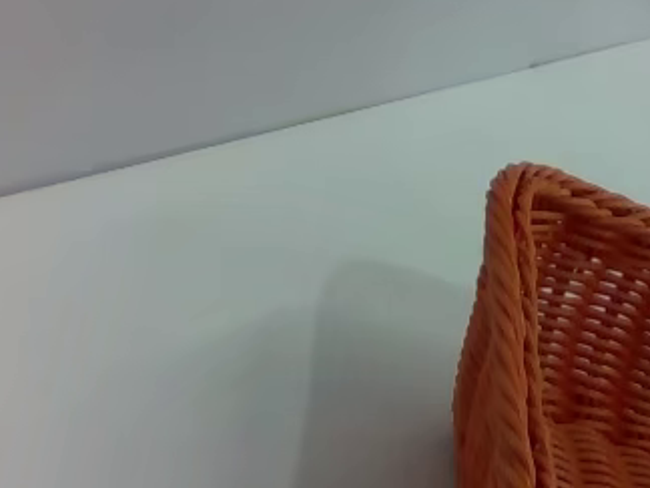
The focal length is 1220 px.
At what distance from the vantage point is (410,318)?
47.8 cm

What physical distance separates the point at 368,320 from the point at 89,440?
5.18 inches

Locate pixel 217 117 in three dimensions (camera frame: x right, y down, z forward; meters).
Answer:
(-0.043, -0.051, 0.500)

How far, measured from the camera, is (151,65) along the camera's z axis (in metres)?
0.44

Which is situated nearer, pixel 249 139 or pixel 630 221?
pixel 630 221

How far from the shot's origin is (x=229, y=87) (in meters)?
0.49

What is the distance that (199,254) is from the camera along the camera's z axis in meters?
0.46

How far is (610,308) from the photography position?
1.445 ft

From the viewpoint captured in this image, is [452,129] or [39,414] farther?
[452,129]

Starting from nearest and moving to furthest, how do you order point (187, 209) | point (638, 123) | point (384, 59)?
point (187, 209) < point (384, 59) < point (638, 123)

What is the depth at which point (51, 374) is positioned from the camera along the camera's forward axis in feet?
1.26

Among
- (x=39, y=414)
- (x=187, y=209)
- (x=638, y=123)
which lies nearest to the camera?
(x=39, y=414)

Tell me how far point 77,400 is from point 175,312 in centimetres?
5.7

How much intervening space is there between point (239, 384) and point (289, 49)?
0.502 feet

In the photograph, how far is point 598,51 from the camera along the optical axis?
0.74 meters

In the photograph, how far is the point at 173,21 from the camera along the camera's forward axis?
1.413 feet

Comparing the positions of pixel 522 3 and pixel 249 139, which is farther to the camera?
pixel 522 3

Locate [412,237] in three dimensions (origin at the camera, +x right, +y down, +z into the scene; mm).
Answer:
(37, -3, 519)

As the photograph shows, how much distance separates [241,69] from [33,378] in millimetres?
161

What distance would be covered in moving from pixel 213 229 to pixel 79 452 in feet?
0.41

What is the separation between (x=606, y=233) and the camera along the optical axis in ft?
1.39

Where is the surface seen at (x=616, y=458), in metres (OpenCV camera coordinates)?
(0.110, 0.081, 0.454)

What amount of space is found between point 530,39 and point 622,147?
0.255 ft
